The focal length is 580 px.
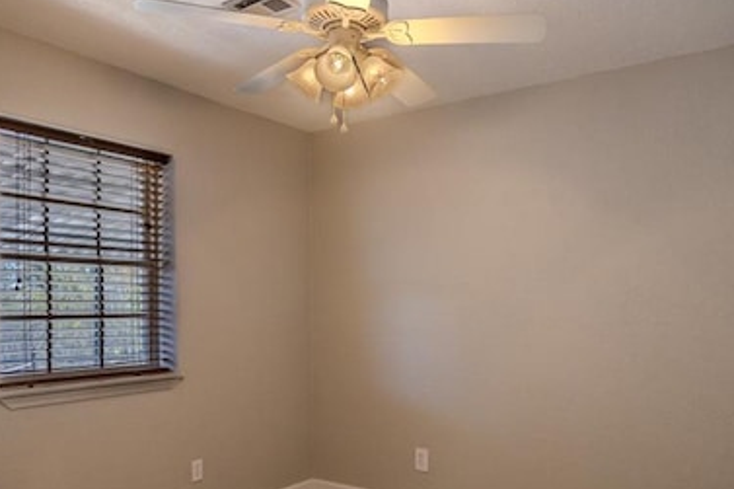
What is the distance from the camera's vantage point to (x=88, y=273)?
291 cm

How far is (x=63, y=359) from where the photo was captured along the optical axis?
2.77 m

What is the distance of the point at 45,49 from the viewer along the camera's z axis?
2.81 m

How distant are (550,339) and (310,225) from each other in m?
1.87

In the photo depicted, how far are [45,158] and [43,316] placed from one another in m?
0.73

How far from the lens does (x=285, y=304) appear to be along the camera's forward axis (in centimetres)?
387

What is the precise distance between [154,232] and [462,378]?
1920 millimetres

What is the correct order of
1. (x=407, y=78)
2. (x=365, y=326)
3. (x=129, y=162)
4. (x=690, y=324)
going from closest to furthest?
(x=407, y=78)
(x=690, y=324)
(x=129, y=162)
(x=365, y=326)

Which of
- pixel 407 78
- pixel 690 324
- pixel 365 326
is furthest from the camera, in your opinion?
pixel 365 326

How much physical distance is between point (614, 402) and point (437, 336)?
1081mm

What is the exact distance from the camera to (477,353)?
329 cm

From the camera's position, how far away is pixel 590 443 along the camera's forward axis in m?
2.86

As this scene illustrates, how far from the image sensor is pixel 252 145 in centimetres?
376

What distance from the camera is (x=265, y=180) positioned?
3823 mm

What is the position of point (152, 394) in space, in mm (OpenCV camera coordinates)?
(-1138, 806, 3057)

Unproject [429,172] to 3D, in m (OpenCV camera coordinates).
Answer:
(0.39, -0.43, 3.61)

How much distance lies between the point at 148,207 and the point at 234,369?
3.47 ft

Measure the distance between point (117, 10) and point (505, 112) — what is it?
78.1 inches

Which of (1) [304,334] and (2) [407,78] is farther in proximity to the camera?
(1) [304,334]

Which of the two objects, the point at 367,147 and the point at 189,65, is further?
the point at 367,147

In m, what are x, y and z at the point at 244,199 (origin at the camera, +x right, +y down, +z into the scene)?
(-0.75, -0.26, 3.67)

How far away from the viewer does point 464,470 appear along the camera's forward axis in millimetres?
3268
